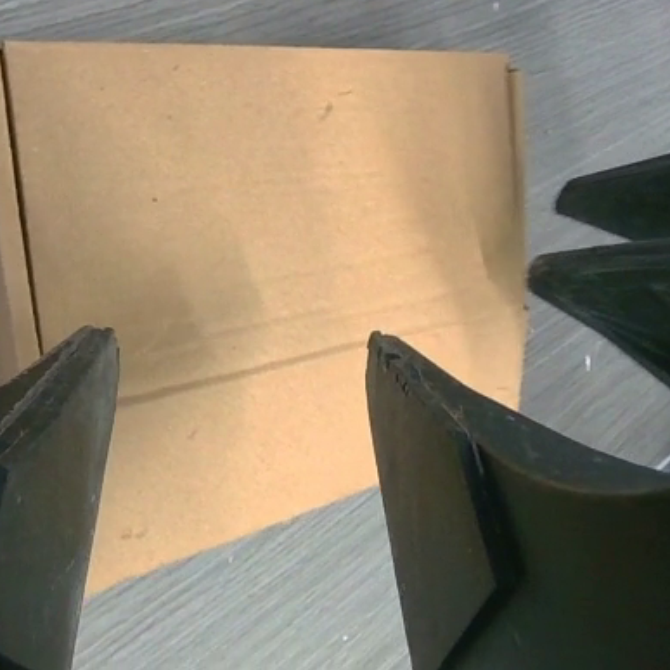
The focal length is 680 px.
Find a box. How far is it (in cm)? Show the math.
Position in the image: (241, 206)
Edges: (237, 47), (244, 534)
Size in pixels = √((244 - 237)² + (534 - 47)²) = 487 px
Physical size ≈ 13.7 cm
Depth = focal length · physical size / size in pixels = 680 · 13.7 / 487 = 19.1 cm
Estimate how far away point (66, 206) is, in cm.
16.3
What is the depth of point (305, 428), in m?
0.203
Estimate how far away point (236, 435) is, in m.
0.191
